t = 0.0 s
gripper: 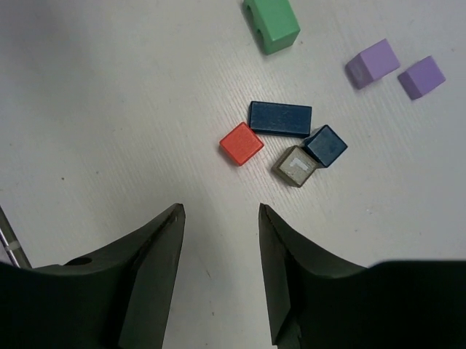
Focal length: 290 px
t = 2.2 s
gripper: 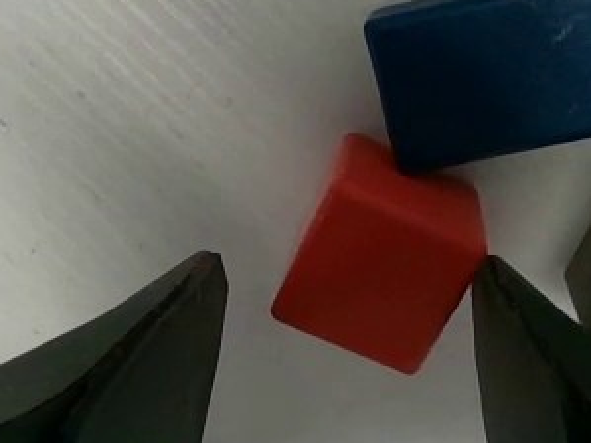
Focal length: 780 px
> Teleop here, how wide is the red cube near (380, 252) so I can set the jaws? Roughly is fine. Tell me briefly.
Roughly 29mm.
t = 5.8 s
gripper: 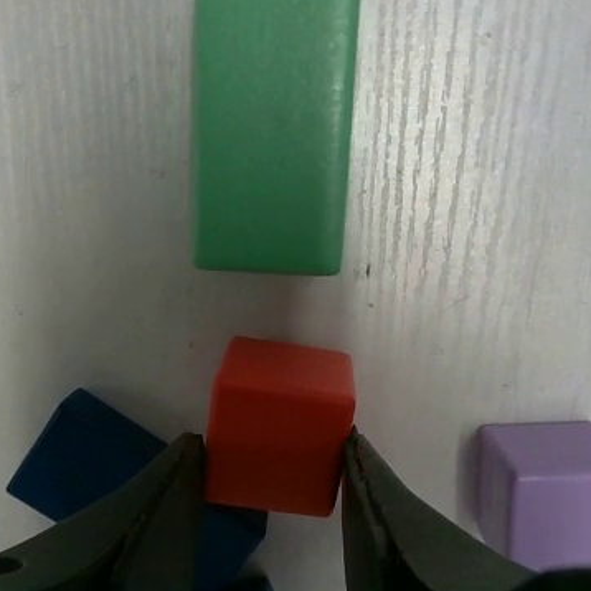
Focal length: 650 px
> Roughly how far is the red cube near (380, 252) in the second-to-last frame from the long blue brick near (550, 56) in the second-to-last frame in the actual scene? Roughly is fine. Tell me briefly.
About 45mm apart.
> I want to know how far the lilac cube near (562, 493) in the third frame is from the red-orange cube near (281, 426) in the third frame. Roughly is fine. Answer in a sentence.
It's about 63mm.
